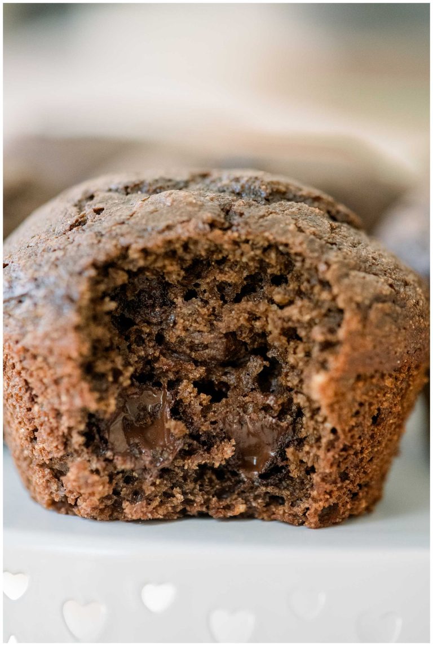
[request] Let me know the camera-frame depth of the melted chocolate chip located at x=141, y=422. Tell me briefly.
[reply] Its depth is about 133 millimetres.
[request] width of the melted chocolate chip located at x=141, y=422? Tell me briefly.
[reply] 10 millimetres wide.
